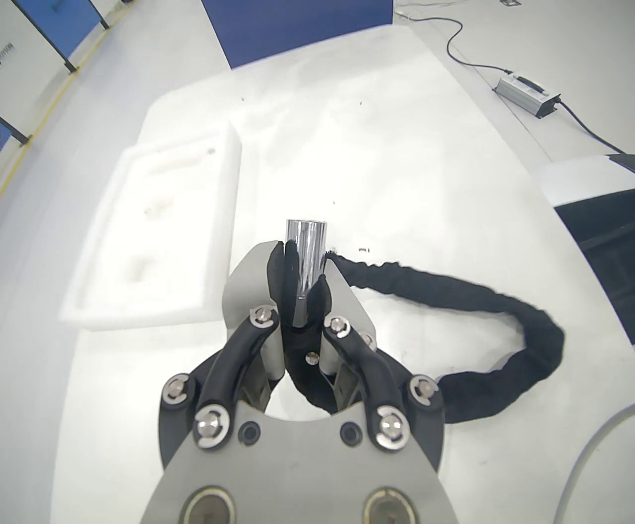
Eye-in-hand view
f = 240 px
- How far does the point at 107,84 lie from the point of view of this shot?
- 2.257 m.
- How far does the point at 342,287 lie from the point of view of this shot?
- 0.111 m.
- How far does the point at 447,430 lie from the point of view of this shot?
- 0.182 m.
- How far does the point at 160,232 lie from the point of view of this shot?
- 0.302 m.
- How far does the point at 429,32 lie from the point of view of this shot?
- 1.473 m.
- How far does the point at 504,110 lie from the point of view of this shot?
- 1.082 m.
